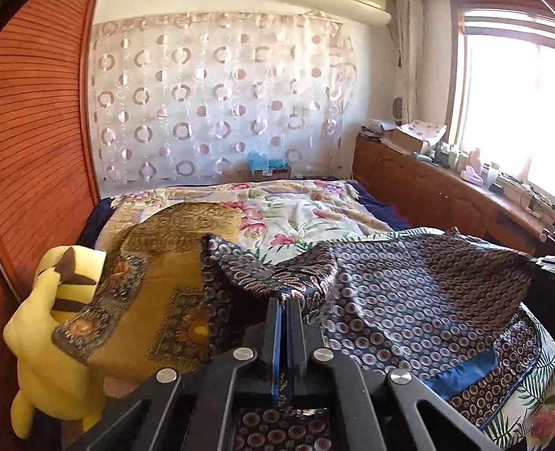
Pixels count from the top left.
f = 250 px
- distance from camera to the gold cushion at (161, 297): 10 inches
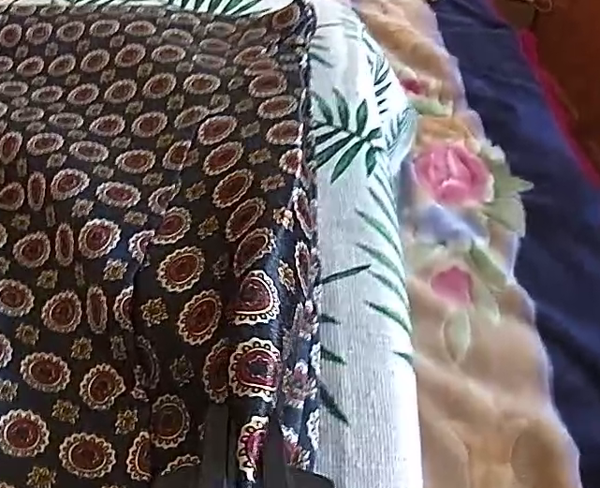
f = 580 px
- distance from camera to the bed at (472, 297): 24 inches
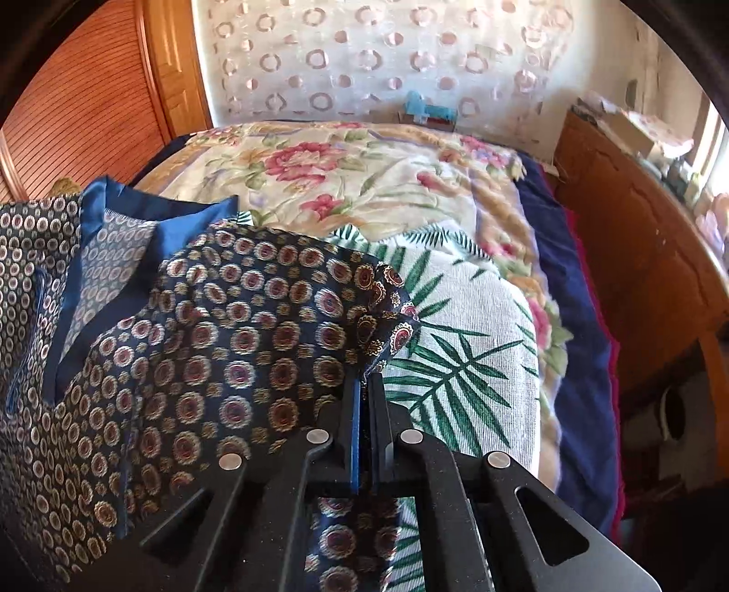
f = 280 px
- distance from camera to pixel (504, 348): 6 inches
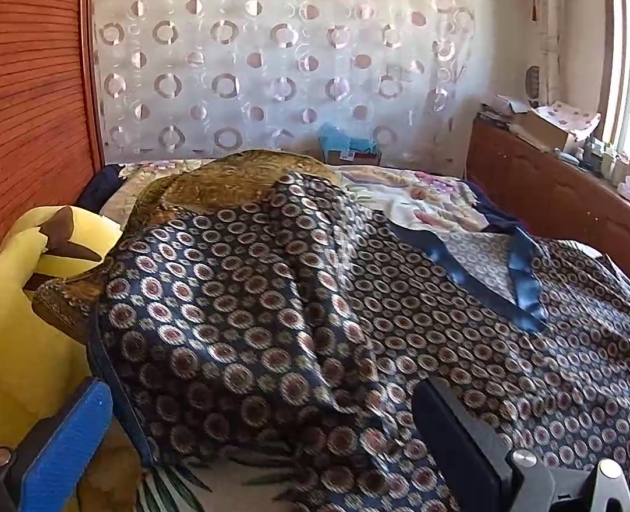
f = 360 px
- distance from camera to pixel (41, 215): 16 inches
